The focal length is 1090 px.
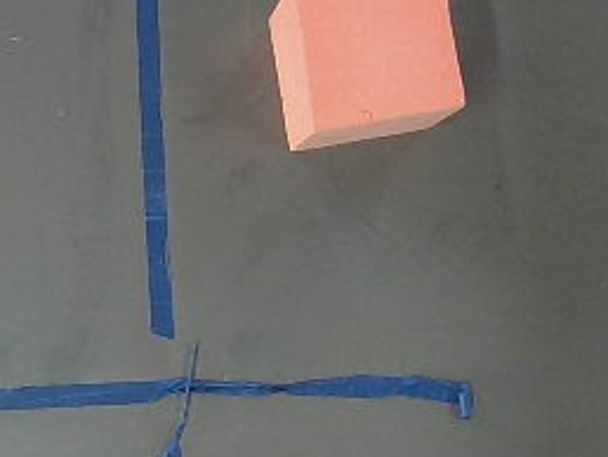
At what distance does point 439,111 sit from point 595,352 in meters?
0.137

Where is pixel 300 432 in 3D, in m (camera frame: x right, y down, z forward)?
(-0.001, 0.089, 0.478)

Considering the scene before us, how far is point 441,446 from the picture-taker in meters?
0.487

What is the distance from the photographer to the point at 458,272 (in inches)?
19.43

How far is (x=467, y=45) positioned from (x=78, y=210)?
184 millimetres

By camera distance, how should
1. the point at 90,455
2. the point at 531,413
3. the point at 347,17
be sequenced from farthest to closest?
the point at 531,413 > the point at 90,455 > the point at 347,17

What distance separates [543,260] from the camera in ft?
1.638

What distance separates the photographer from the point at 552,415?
49.5cm

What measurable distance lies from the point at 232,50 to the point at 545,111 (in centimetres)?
13.9

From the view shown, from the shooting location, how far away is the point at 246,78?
48.6 cm

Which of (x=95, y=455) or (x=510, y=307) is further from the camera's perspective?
(x=510, y=307)

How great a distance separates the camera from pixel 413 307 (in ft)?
1.606

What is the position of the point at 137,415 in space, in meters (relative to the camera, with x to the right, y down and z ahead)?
(-0.072, 0.081, 0.468)

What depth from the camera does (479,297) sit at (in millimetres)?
494

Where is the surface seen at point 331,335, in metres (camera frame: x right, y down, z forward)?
(0.012, 0.047, 0.483)

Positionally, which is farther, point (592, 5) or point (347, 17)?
point (592, 5)

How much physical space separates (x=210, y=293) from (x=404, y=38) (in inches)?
5.24

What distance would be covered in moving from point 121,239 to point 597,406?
220 mm

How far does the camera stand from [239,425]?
0.474 m

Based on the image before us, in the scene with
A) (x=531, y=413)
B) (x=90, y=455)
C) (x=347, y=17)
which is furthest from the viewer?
(x=531, y=413)

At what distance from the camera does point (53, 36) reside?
0.474m

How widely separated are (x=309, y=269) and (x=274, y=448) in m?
0.080
